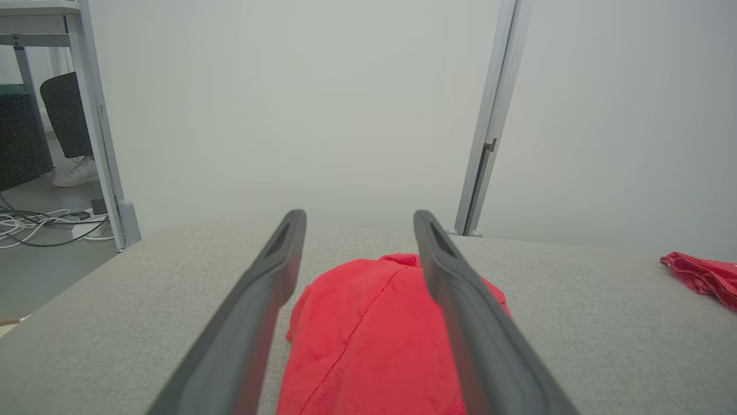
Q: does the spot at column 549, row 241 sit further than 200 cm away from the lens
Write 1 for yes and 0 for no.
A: 0
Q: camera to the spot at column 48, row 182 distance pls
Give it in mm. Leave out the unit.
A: 1673
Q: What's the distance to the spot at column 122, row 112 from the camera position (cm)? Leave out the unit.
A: 77.1
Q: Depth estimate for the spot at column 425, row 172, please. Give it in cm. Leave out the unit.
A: 76.8
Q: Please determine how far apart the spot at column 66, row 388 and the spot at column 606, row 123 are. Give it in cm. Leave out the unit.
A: 102.9
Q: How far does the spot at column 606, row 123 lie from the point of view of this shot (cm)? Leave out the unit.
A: 69.1
